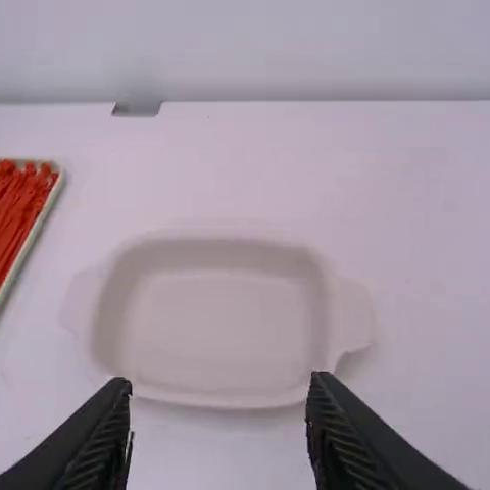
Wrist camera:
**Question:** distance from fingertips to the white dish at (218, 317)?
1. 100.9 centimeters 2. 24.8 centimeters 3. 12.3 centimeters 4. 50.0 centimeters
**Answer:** 2.

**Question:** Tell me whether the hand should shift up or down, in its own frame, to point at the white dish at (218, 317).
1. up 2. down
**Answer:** 2.

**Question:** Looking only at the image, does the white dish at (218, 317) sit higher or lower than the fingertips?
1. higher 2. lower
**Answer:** 1.

